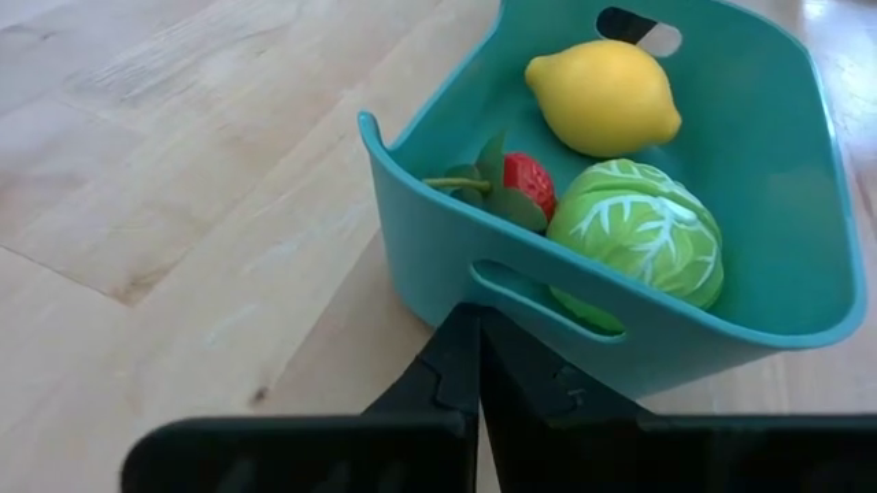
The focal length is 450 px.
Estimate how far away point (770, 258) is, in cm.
11.4
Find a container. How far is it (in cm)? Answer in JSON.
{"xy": [754, 156], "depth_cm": 14.0}
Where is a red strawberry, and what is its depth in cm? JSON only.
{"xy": [525, 177], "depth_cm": 13.6}
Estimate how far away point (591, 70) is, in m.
0.163
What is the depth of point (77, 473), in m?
0.100
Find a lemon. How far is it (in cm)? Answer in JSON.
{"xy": [598, 82], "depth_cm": 16.2}
